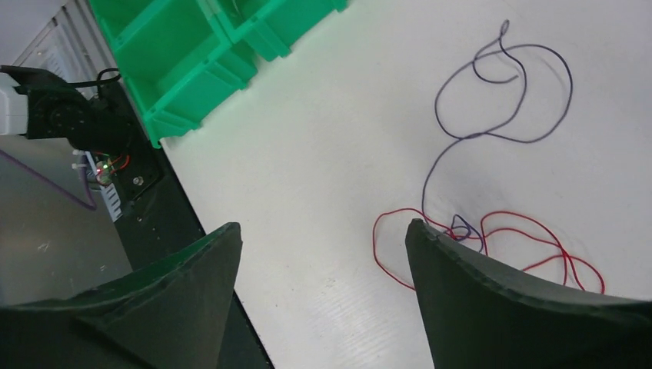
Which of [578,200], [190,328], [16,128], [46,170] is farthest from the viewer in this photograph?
[46,170]

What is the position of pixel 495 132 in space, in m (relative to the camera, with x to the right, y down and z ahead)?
(0.174, -0.057, 0.340)

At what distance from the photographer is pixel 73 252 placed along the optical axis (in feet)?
1.726

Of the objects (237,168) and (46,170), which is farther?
(46,170)

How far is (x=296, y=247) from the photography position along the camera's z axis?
1.309 feet

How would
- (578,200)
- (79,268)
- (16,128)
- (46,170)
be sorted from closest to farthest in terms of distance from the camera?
(578,200)
(16,128)
(79,268)
(46,170)

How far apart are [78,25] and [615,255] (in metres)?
0.831

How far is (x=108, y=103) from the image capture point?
0.513 m

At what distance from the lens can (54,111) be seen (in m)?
0.389

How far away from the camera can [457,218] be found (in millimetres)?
344

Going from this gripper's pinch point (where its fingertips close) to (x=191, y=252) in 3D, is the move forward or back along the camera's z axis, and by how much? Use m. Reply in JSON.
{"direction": "back", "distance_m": 0.046}

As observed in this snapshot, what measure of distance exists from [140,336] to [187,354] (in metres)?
0.027

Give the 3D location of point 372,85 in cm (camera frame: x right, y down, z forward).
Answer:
(5.4, -11.9, 38.8)

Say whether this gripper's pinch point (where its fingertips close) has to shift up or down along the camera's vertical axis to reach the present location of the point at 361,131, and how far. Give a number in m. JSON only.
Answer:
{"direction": "up", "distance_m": 0.084}

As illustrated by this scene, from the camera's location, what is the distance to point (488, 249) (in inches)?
13.05

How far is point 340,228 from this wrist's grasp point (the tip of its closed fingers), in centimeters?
23.6

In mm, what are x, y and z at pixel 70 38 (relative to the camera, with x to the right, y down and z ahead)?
(-455, -264, 584)

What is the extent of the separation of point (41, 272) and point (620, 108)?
815 mm

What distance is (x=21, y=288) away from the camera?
0.557 metres

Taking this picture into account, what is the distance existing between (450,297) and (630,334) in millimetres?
55

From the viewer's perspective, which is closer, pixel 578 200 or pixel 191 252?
pixel 191 252

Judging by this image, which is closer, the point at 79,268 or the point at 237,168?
the point at 237,168

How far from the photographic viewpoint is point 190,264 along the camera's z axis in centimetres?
9.4

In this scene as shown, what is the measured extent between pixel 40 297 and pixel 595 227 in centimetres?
77.1

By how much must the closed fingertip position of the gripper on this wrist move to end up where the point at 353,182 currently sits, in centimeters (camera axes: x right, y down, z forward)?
(3.2, -2.3, 23.5)

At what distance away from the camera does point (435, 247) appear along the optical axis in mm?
110

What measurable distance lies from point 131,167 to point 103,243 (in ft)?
0.418
